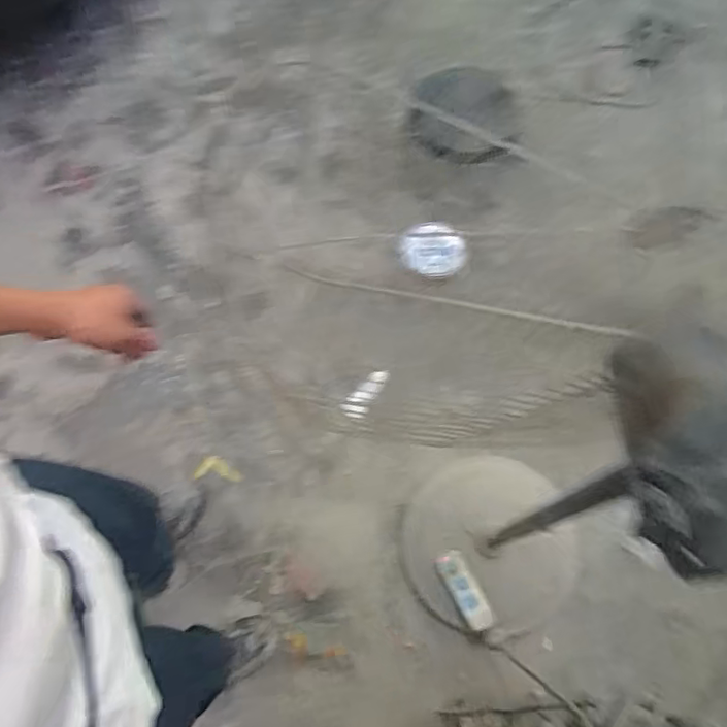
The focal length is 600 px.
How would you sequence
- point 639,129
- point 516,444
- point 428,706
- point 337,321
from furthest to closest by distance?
1. point 639,129
2. point 337,321
3. point 516,444
4. point 428,706

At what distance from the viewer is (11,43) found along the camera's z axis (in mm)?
1633

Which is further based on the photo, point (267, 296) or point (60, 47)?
point (60, 47)

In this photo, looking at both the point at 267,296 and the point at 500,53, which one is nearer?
the point at 267,296

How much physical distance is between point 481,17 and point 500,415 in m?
1.307

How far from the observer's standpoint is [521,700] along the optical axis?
1237mm

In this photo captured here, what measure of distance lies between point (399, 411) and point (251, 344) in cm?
43.0

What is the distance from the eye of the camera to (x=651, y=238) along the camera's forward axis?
1.734 m

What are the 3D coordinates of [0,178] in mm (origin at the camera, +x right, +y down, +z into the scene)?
(-1055, -535, 1789)

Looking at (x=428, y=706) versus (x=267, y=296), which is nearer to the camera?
(x=428, y=706)

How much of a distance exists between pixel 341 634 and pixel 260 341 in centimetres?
75.7

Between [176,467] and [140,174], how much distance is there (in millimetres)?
887

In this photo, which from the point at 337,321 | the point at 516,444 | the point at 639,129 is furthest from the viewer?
the point at 639,129

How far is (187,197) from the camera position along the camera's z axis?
68.59 inches

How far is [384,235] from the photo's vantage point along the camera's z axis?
173.6 centimetres

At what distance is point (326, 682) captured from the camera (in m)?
1.318

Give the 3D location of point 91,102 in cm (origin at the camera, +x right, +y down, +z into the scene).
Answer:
(-80.1, -76.6, 182.2)

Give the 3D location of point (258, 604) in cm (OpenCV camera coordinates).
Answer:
(-24.3, 55.9, 137.0)

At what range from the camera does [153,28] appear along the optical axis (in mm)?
2020

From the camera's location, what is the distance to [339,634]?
135.1 cm

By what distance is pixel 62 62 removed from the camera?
185.0 cm

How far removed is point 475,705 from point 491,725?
0.161ft

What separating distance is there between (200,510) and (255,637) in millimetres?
321
